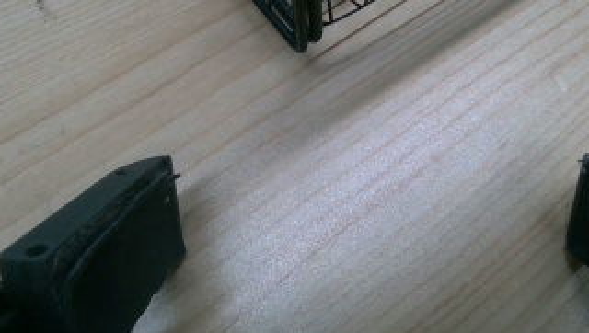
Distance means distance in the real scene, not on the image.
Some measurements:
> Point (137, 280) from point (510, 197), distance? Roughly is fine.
Best guess: 9cm.
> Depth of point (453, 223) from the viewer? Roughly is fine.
Approximately 10cm.
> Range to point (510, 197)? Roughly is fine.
Its depth is about 10cm.
